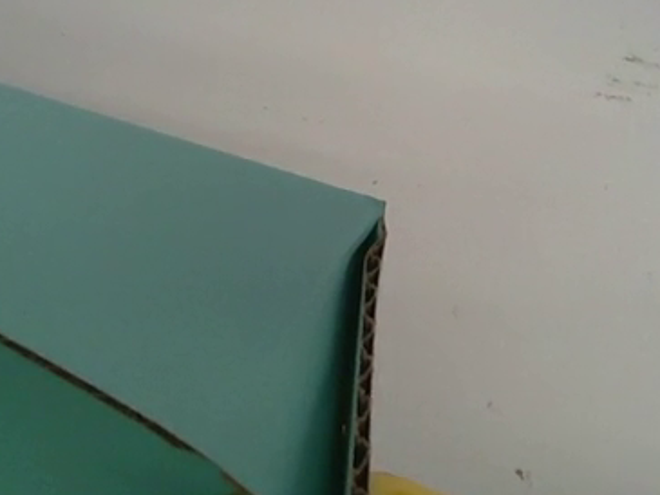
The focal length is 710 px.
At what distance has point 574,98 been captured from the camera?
0.927 ft

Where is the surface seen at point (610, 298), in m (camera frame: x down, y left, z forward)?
(0.017, -0.091, 0.233)

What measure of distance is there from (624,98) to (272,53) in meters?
0.144

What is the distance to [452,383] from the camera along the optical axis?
20.5 cm

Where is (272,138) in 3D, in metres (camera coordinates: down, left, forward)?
(-0.037, 0.020, 0.240)

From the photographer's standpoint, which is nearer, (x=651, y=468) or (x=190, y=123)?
(x=651, y=468)

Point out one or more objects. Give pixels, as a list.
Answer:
- teal-green corrugated card box (89, 246)

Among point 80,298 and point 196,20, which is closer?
point 80,298

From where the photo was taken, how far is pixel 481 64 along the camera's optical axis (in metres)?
0.283

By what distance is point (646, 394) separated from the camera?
21.6 centimetres

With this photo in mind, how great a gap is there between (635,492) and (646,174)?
0.123 meters

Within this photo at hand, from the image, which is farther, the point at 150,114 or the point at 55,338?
the point at 150,114

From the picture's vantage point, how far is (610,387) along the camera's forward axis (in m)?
0.215

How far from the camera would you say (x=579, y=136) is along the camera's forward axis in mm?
272

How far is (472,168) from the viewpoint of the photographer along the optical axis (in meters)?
0.251

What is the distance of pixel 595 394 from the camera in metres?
0.213

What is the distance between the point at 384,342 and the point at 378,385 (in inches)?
0.54
